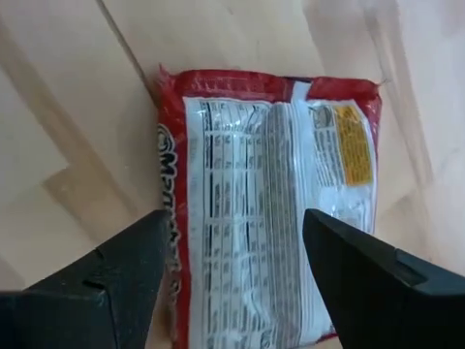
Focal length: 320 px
Checking alignment with the red Maruchan packet: does the arm go left or right?
=> Right.
Looking down the gripper's axis, how far ahead of the tips is the red Maruchan packet?
=> 2.9 cm.
